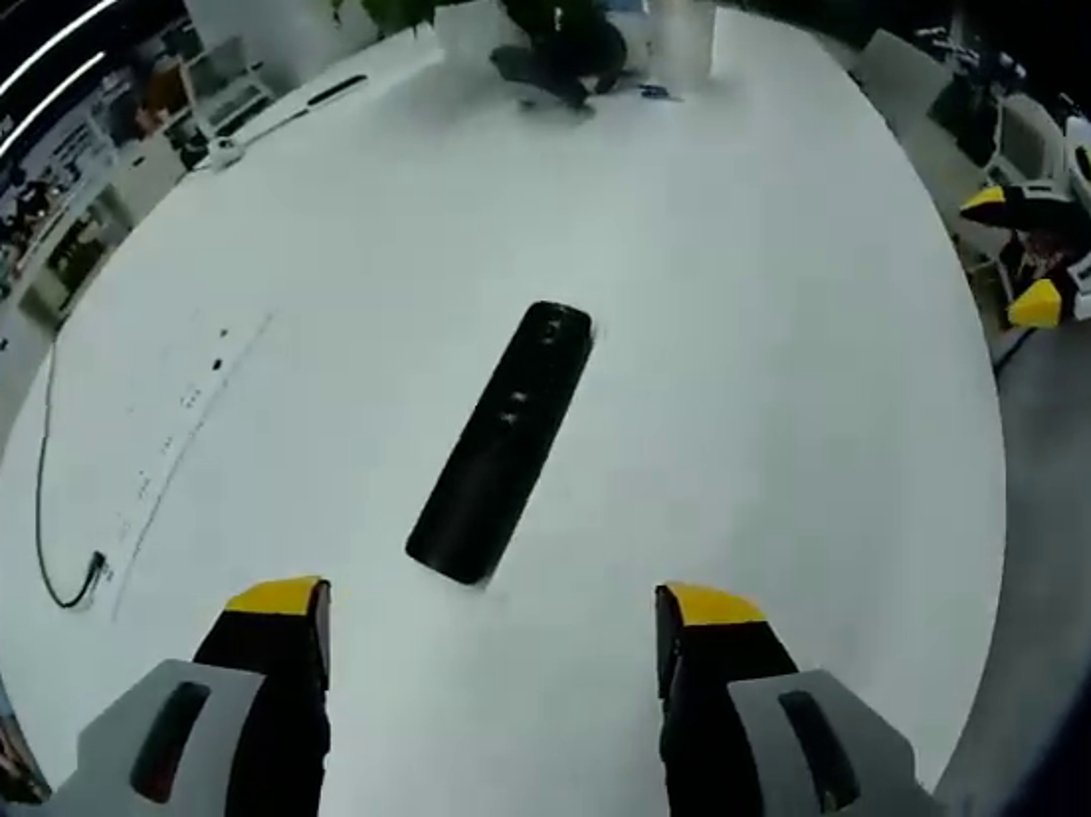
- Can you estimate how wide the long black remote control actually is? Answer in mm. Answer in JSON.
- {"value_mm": 42}
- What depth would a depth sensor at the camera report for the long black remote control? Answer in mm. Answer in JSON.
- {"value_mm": 182}
